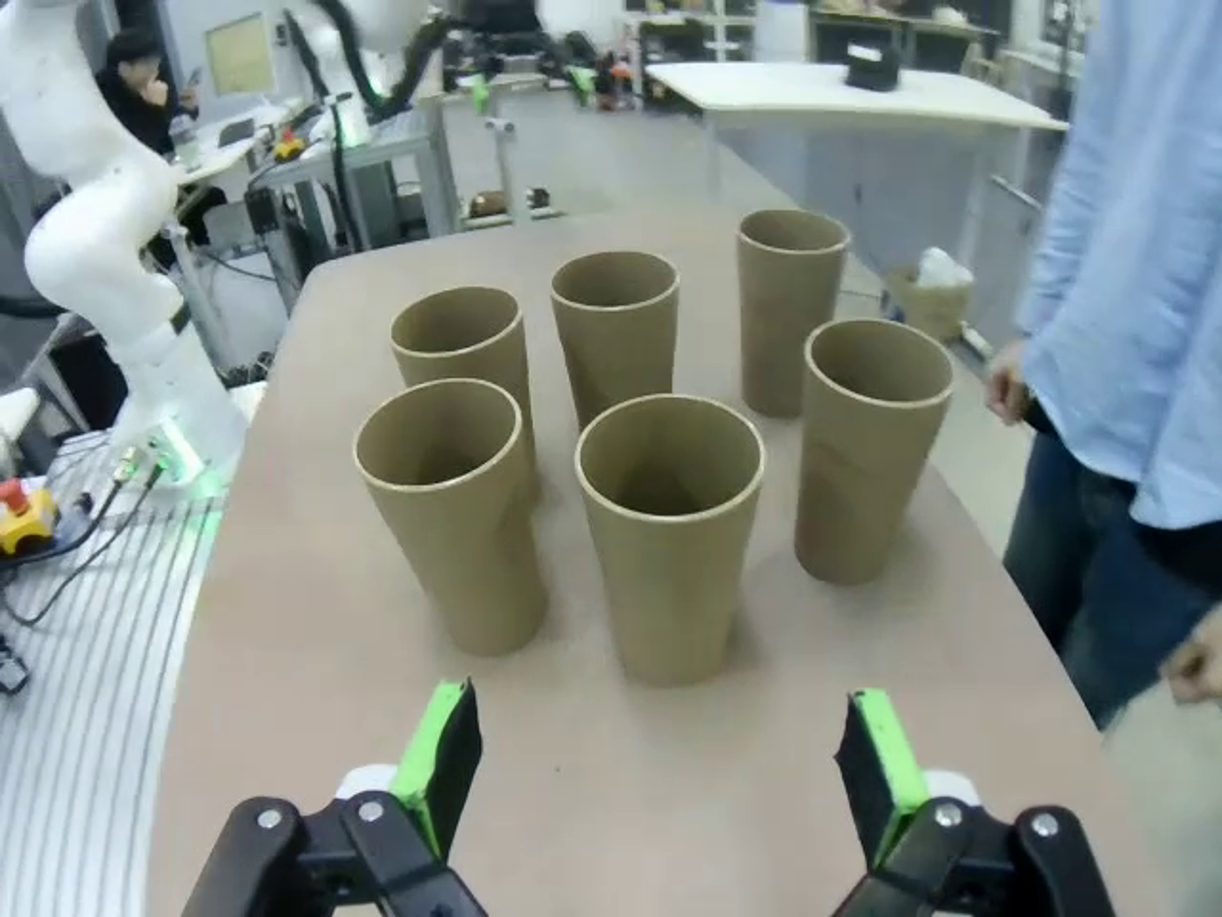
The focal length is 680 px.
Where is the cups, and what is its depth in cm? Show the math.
Pixel: (669, 537)
Endpoints: (592, 539), (747, 539)
Apparent size = 747 − 592 = 155 px
True size ≈ 7.1 cm
Distance = focal length × true size ÷ apparent size = 680 × 7.1 ÷ 155 = 31.1 cm
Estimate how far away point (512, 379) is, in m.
0.43
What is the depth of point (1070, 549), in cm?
64.1
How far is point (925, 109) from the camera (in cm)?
148.6
